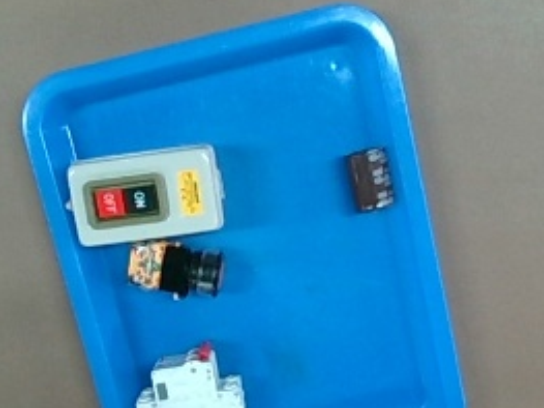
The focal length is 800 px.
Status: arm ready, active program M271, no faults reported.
Q1. Is the separation between the blue tray at (x=420, y=288) and the camera under 25 centimetres?
A1. no

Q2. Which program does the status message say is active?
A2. The active program is M271.

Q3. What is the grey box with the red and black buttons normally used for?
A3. Switching electrical power on and off

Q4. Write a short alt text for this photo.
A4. Several electrical parts laid out in a blue tray on a brownish-grey surface.

Q5. How far is the spot at (x=48, y=293) from where the picture was taken? Give it in centimeters. A rough figure will do.
A5. The range from the camera to the spot at (x=48, y=293) is 60 centimetres.

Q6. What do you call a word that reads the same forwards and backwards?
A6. A word that reads the same in both directions is called a palindrome.

Q7. Looking at this photo, what's the depth of the spot at (x=102, y=338)? Give it in centimeters. A rough figure will do.
A7. In this image, the depth of the spot at (x=102, y=338) is roughly 58 centimetres.

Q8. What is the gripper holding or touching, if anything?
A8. No gripper is visible in the photo, and nothing is seen being held.

